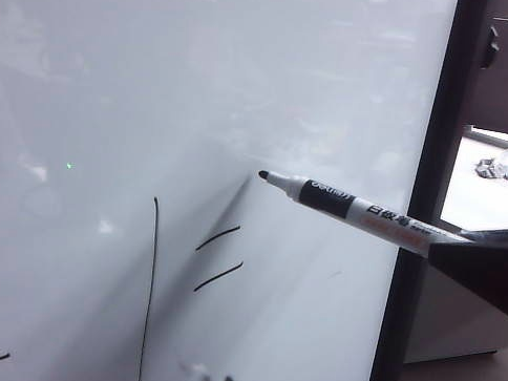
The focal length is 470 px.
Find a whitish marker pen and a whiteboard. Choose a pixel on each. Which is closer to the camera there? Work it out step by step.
Whitish marker pen: at (411, 234), depth ≈ 22.9 cm
Whiteboard: at (101, 90), depth ≈ 19.9 cm
Comparison: 19.9 < 22.9
Answer: whiteboard
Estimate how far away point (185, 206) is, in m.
0.252
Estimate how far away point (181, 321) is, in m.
0.281
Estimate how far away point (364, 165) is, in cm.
36.1
